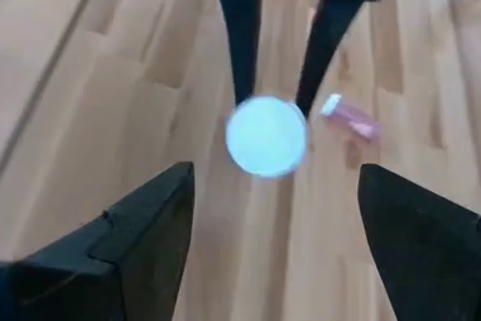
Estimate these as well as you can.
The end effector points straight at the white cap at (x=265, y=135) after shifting 0.4 cm left and 0.3 cm up.
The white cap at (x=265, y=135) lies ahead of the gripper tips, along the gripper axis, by 2.4 cm.
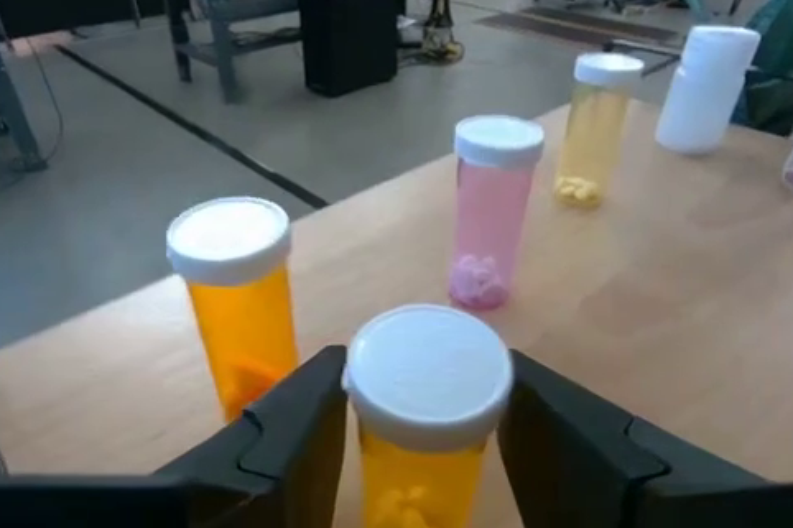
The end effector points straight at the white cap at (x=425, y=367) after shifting 0.3 cm left and 1.4 cm up.
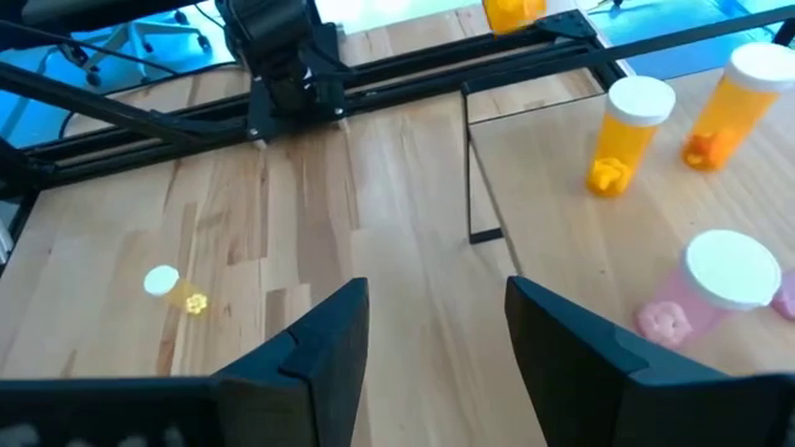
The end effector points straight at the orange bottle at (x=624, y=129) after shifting 9.0 cm right and 3.1 cm up.
